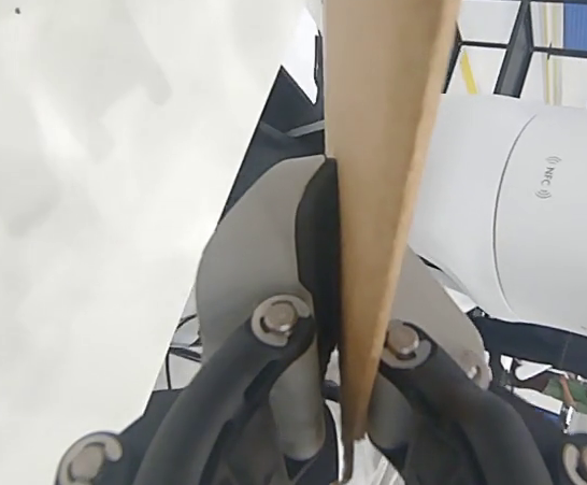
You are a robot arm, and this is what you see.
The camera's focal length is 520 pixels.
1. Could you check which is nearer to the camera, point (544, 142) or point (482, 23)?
point (544, 142)
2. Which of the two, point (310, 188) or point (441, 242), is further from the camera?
point (441, 242)
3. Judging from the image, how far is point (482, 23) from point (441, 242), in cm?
229.5 cm
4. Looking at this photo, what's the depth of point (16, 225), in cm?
24.9 cm
